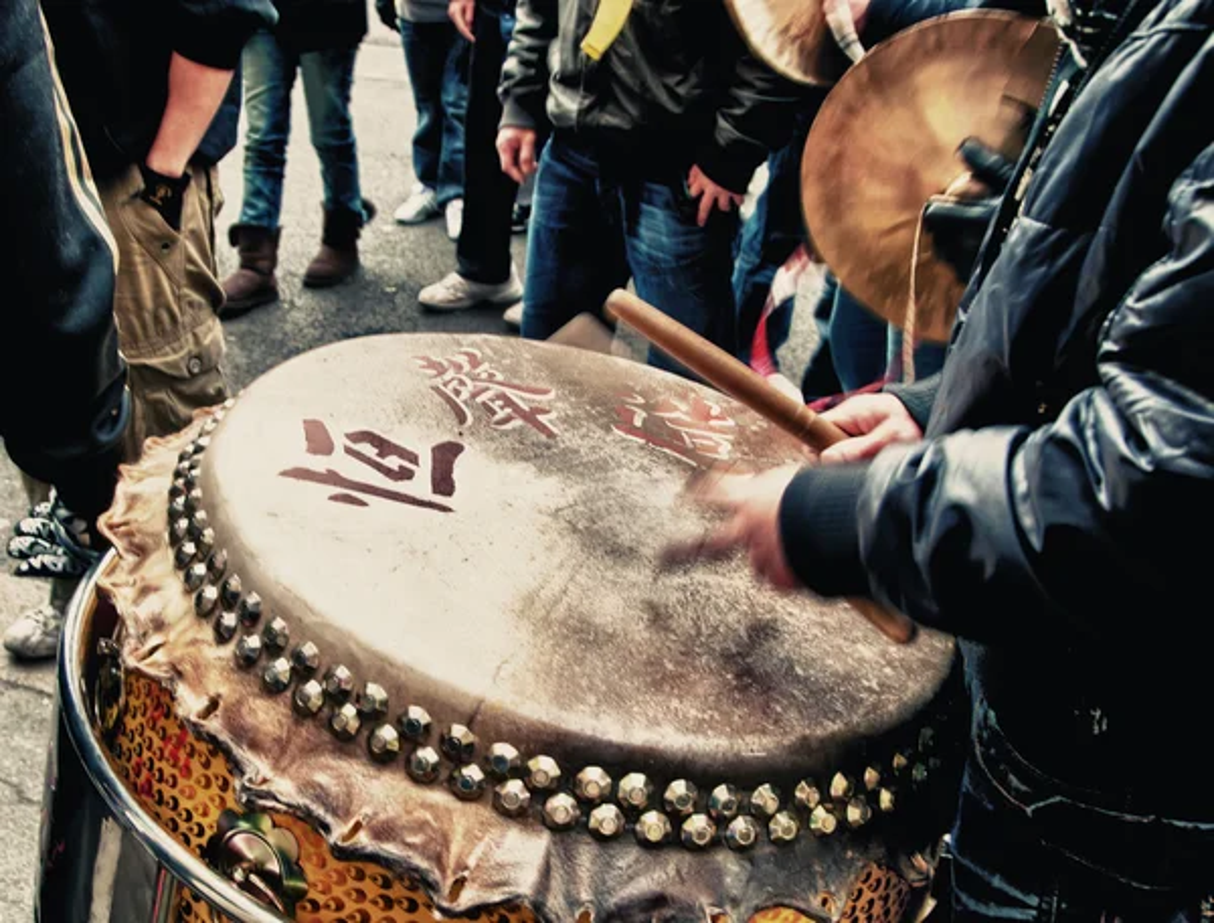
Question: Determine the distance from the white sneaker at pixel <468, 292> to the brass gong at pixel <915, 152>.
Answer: Looks like 2.13 m.

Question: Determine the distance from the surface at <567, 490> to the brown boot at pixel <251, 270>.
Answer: Looks like 2.21 m.

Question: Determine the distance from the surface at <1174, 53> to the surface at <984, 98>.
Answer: Looks like 0.47 m.

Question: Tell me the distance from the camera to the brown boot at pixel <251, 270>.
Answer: About 3.84 m from the camera.

